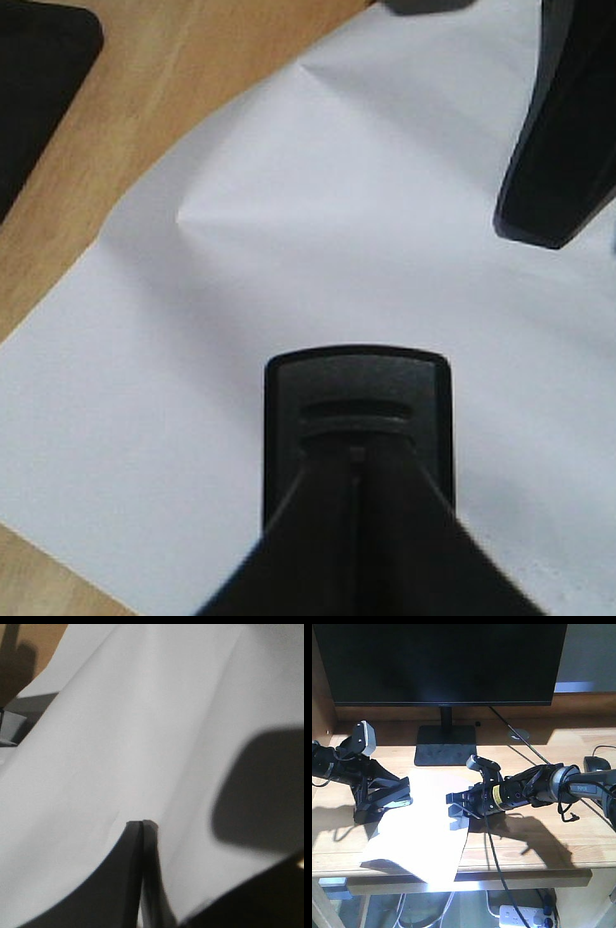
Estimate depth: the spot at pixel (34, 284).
Approx. 28.6 centimetres
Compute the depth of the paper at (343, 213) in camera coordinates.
Approx. 28.2 centimetres
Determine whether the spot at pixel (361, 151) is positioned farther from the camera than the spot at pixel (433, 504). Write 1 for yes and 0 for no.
1
